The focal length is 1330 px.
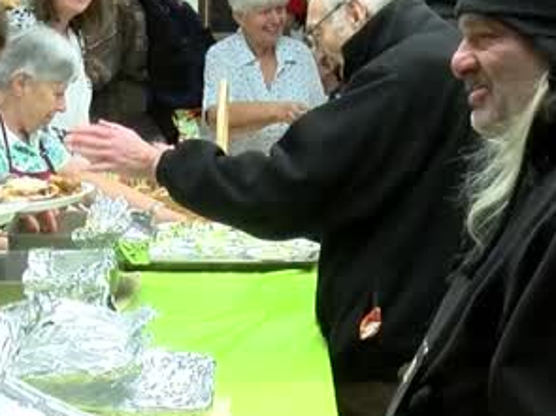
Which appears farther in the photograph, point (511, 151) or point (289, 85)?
point (289, 85)

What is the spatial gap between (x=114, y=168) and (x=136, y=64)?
6.66 ft

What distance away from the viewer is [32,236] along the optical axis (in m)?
2.76

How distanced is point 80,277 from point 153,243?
877mm

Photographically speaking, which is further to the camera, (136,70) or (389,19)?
(136,70)

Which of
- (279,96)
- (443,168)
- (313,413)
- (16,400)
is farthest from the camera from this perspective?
(279,96)

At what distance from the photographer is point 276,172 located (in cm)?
251

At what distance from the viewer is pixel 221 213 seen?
2655 mm

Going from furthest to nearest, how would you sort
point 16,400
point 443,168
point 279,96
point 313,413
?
point 279,96, point 443,168, point 313,413, point 16,400

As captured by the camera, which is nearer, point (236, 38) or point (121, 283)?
point (121, 283)

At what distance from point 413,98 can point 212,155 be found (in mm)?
457

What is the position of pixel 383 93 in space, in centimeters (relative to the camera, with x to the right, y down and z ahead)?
(19, -21, 246)

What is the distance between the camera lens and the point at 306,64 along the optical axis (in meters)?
5.00

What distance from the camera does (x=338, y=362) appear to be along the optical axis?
251 centimetres

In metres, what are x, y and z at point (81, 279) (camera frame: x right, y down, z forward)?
(-0.36, 0.13, 2.40)

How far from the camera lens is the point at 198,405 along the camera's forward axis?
1763 millimetres

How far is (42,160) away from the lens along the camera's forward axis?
3.22 meters

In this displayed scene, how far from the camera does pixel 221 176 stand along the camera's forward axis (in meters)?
2.64

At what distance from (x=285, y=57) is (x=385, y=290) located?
2627 millimetres

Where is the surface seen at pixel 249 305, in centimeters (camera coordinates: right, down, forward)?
(-6, 21, 282)

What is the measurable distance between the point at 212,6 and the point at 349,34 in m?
7.93

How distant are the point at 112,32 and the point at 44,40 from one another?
5.23 ft

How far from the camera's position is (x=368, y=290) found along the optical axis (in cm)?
246
